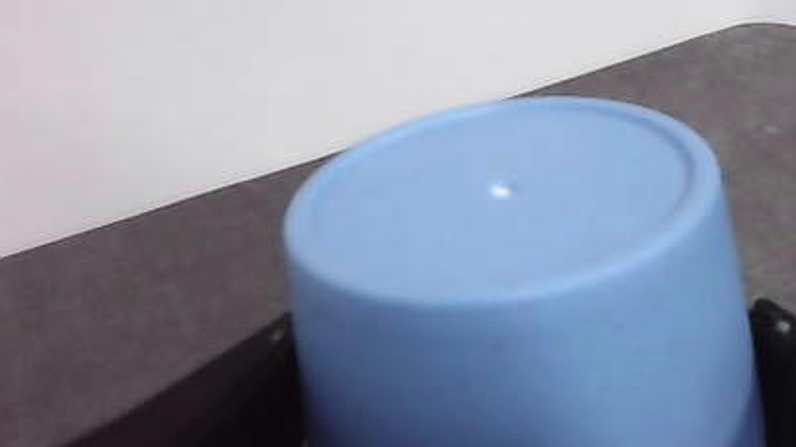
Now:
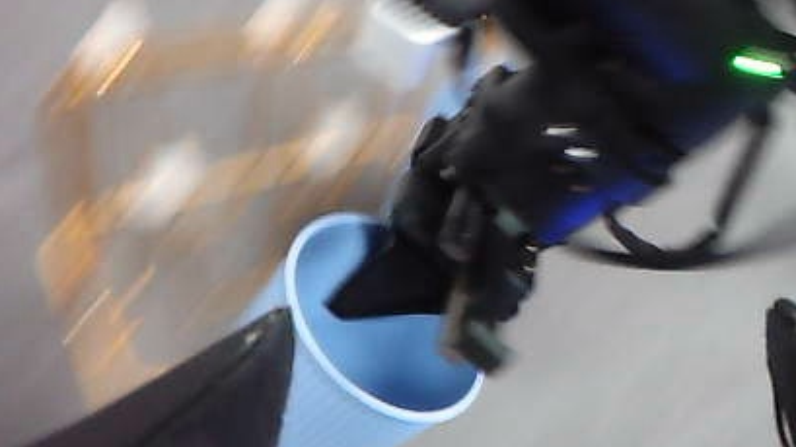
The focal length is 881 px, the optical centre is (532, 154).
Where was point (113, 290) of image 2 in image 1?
out of view
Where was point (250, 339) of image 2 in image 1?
on the gripper
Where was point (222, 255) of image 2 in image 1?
out of view
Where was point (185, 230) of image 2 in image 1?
out of view
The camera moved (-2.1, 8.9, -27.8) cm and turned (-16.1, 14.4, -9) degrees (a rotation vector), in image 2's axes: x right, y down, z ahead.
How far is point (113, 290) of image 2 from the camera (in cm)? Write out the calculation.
Match in image 1: out of view, so can't triangulate
Depth by eye: about 50.1 cm
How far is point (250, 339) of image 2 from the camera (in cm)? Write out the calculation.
Match in image 1: it moves with the camera, so can't triangulate
Depth by eye: about 11.5 cm
